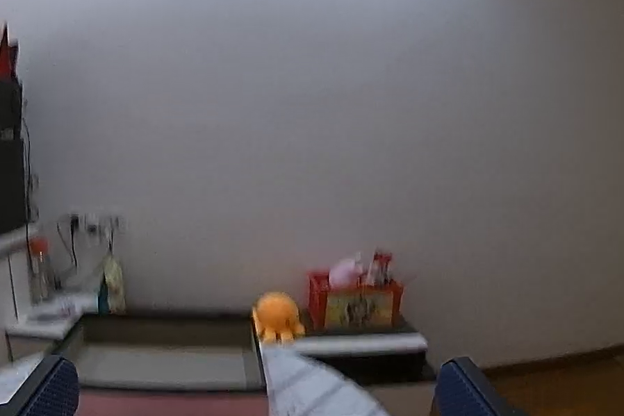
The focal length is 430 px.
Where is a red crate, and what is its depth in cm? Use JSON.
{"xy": [357, 307], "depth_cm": 149.0}
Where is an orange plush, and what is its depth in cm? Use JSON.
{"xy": [276, 313], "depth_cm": 139.5}
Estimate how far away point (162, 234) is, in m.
1.63
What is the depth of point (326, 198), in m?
1.64
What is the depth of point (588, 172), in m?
1.66
